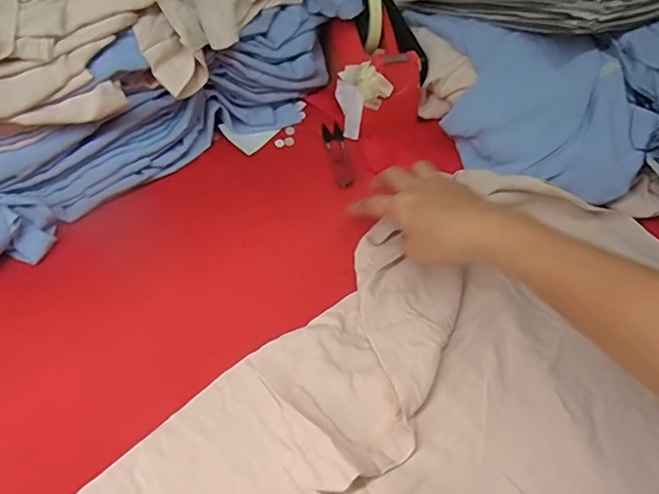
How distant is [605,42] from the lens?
1.894 feet

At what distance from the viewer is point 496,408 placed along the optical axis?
16.91 inches

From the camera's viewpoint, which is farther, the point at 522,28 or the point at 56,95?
the point at 522,28

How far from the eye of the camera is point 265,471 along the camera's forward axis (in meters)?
0.392

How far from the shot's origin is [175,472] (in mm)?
389

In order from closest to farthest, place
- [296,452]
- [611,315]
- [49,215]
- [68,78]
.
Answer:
[611,315] < [296,452] < [68,78] < [49,215]

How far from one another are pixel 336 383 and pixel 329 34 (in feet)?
1.386

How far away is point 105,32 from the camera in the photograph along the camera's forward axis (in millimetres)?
454

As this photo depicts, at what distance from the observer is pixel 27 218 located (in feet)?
1.631

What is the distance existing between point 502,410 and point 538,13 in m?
0.419

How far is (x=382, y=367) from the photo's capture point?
437mm

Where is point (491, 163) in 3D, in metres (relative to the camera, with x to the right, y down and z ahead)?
(0.173, -0.089, 0.564)

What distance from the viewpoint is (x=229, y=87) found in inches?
22.70

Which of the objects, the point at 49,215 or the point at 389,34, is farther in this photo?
the point at 389,34

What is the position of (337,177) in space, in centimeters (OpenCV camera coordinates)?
(0.9, -7.7, 58.7)

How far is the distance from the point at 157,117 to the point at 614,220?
48.7 cm

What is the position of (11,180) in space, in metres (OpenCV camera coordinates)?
(-0.289, -0.061, 0.482)

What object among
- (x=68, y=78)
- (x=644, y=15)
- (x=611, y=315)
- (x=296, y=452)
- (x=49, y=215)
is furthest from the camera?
(x=644, y=15)

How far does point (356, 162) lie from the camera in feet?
1.942

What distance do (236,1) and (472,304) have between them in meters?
0.377

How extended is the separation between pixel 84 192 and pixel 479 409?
1.374 ft

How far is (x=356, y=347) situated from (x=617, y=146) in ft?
1.117

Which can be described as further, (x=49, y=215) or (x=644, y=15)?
(x=644, y=15)
